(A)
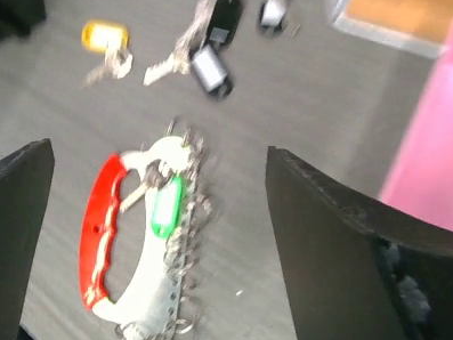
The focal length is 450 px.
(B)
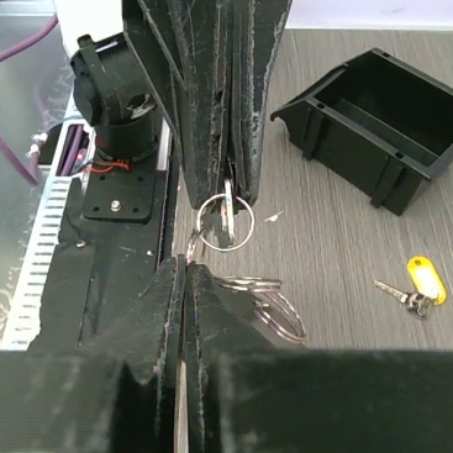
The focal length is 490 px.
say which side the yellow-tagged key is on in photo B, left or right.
right
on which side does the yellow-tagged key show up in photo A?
left
